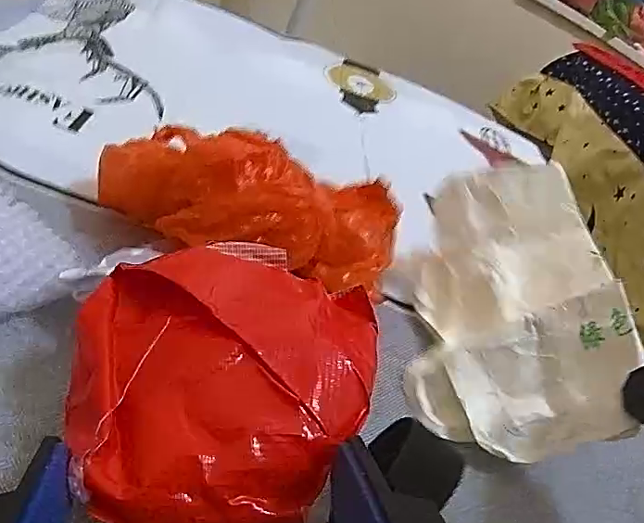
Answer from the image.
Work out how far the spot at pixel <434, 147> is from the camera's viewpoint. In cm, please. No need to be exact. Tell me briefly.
The distance between the lens and the spot at pixel <434, 147> is 44 centimeters.
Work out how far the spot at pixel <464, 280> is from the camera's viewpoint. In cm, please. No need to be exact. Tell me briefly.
The distance between the lens and the spot at pixel <464, 280> is 23 centimeters.
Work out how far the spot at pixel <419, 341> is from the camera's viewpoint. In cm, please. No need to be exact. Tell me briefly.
The distance between the lens and the spot at pixel <419, 341> is 25 centimeters.
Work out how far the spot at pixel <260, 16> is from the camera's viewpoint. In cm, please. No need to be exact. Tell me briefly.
The distance between the lens and the spot at pixel <260, 16> is 145 centimeters.
